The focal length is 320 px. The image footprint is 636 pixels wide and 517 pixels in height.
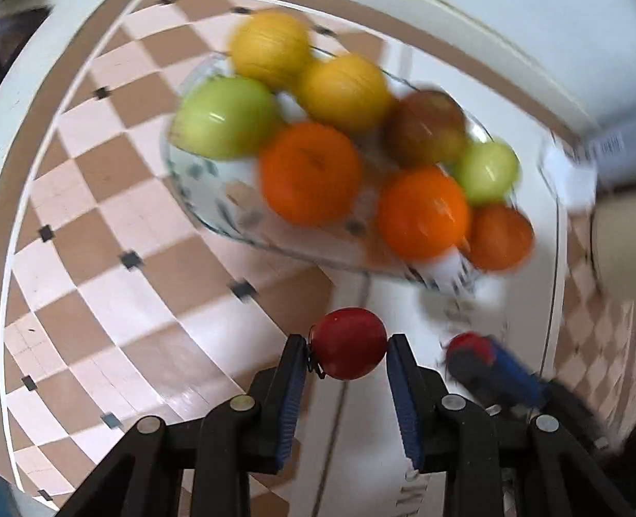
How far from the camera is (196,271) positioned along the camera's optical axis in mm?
205

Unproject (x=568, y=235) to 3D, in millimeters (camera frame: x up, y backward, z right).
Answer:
(29, -297, 304)

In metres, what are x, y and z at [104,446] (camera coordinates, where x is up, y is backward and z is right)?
(-0.145, -0.173, -0.172)

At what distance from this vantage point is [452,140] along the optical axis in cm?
18.7

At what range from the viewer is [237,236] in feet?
0.61

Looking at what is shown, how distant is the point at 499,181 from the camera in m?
0.20

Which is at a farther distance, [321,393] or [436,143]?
[321,393]

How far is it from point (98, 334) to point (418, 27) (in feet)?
1.35

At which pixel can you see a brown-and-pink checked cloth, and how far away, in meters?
[110,239], 0.191 meters

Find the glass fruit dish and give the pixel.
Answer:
(218, 213)

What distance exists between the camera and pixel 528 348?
0.27 m

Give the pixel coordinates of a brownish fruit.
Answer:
(424,126)

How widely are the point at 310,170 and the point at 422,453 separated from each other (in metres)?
0.15

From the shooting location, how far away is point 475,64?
282 millimetres

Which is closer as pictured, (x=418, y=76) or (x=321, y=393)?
(x=321, y=393)

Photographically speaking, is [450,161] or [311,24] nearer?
[450,161]

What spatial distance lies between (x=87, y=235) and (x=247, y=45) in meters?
0.17

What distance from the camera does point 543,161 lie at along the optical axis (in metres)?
0.29

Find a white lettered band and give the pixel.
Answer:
(383, 451)

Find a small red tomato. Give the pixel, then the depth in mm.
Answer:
(349, 343), 116 mm

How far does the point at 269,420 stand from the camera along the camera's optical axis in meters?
0.07

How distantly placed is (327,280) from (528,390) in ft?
0.51

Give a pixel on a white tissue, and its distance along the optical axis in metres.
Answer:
[569,172], 0.290 metres
